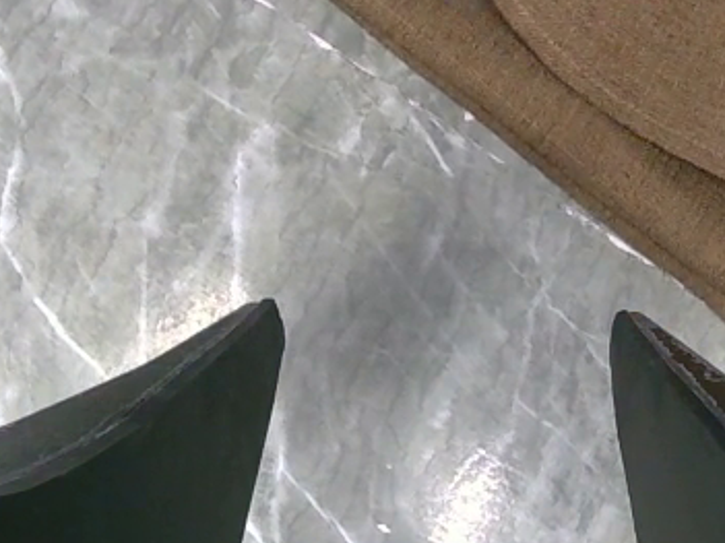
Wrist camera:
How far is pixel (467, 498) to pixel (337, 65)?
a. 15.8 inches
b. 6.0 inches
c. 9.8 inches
b
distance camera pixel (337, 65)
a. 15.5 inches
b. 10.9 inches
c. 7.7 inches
b
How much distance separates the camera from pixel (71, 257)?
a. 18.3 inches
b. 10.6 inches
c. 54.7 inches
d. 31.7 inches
b
